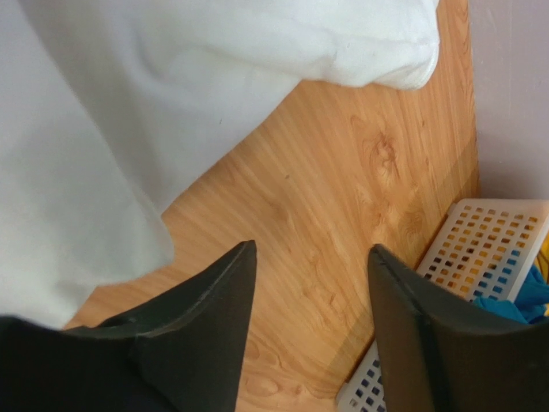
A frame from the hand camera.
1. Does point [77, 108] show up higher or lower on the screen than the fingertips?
Point [77, 108] is higher in the frame.
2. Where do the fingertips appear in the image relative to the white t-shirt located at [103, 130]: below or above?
In the image, the fingertips are below the white t-shirt located at [103, 130].
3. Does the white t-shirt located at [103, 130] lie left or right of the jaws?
Pretty sure it's left.
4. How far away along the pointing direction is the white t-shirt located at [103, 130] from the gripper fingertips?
Close to 1.8 cm.
